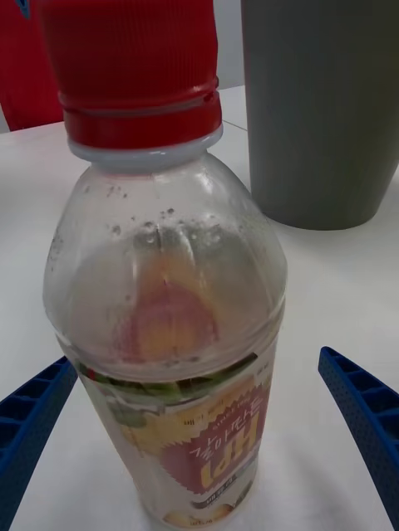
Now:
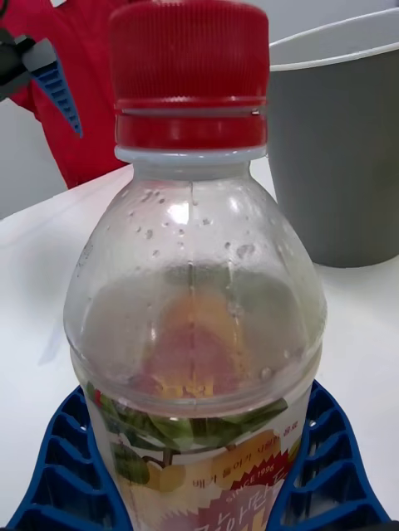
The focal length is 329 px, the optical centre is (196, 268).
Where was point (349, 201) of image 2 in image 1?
[330, 146]
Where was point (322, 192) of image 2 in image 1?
[303, 133]
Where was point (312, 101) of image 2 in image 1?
[313, 8]
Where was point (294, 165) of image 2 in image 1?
[277, 97]
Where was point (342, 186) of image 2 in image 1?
[326, 126]
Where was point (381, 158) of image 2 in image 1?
[372, 97]
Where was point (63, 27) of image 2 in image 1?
out of view
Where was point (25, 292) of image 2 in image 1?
out of view
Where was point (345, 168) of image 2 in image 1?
[332, 104]
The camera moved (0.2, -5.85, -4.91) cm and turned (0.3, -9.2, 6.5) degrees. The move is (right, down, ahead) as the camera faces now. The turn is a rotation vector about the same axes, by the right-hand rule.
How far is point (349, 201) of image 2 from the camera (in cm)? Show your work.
Match in image 1: (330, 146)
Lens distortion: small
Corrected for the turn = (330, 146) rotated by (-0.3, 9.2, -6.5) degrees = (380, 120)
Parallax in y = 120 - 201 = -81 px
Pixels from centre = 120 - 268 = -148 px
Depth = (focal length * move down - pixels from centre * move ahead) / parallax = (329 * (-5.85) - (-148) * (-4.91)) / (-81) = (-1924.65 - 726.68) / (-81) = -2651.33 / (-81) = 32.7 cm
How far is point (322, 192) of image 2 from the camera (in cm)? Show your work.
Match in image 1: (303, 133)
Lens distortion: small
Corrected for the turn = (303, 133) rotated by (-0.3, 9.2, -6.5) degrees = (347, 111)
Parallax in y = 111 - 192 = -81 px
Pixels from centre = 111 - 268 = -157 px
Depth = (focal length * move down - pixels from centre * move ahead) / parallax = (329 * (-5.85) - (-157) * (-4.91)) / (-81) = (-1924.65 - 770.87) / (-81) = -2695.52 / (-81) = 33.3 cm
